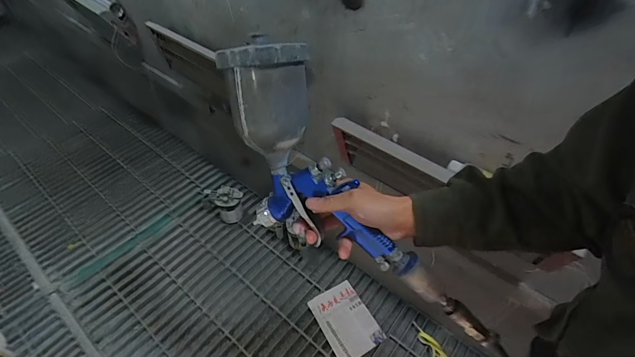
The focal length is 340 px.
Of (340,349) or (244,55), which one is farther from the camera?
(340,349)

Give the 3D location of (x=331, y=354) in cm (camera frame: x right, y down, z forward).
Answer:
(5.1, 64.5, 124.3)

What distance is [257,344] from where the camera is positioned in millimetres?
1269

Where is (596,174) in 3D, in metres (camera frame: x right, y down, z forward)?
(0.258, -0.004, 0.314)

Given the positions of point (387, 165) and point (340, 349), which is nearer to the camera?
point (387, 165)

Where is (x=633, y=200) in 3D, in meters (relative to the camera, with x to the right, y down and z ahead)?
(0.244, 0.017, 0.262)

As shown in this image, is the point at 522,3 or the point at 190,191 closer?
the point at 522,3

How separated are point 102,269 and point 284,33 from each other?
123.9cm

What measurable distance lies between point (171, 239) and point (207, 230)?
160 millimetres

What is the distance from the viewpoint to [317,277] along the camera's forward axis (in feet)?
4.727

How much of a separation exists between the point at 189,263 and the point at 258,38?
1.313 m

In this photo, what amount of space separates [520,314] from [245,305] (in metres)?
0.974

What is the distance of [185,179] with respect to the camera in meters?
1.810

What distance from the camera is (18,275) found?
1.396m

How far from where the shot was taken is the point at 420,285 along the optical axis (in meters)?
0.419

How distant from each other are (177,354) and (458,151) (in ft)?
3.900

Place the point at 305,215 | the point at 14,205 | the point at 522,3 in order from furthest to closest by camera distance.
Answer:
the point at 14,205, the point at 522,3, the point at 305,215

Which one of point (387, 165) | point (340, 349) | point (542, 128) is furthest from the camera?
point (340, 349)

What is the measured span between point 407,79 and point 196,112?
4.144 ft

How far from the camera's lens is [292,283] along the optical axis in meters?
1.430

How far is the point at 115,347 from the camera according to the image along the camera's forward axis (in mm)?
1251

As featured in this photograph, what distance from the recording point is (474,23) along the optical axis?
66.3 cm

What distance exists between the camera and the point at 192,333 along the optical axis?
50.85 inches
